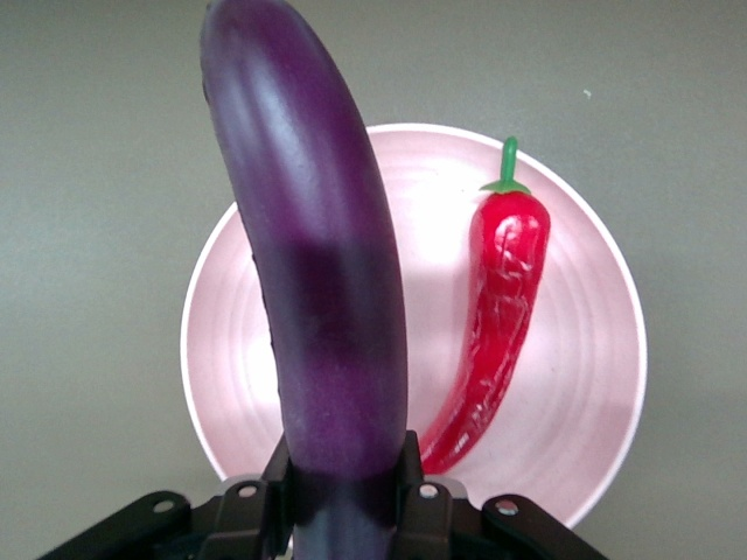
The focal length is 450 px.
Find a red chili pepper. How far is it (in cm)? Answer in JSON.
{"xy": [509, 228], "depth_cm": 17.7}
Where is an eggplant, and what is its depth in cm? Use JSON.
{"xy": [294, 142], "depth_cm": 8.9}
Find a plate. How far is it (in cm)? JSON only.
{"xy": [553, 448], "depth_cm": 20.0}
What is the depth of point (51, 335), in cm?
23.9
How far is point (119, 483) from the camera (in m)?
0.239
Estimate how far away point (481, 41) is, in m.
0.205
